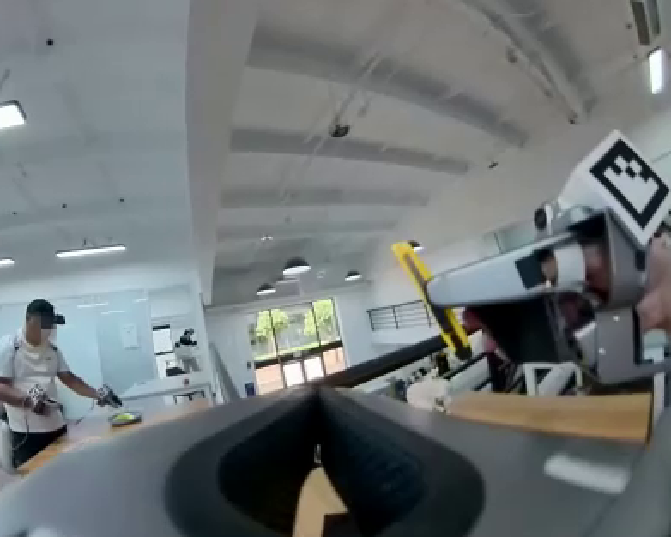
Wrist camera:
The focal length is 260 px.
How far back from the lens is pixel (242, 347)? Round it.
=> ~652 cm
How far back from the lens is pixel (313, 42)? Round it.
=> ~197 cm
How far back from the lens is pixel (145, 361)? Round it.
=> ~398 cm
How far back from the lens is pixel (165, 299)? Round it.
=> ~568 cm
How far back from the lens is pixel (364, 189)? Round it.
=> ~566 cm
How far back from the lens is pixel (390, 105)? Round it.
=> ~323 cm
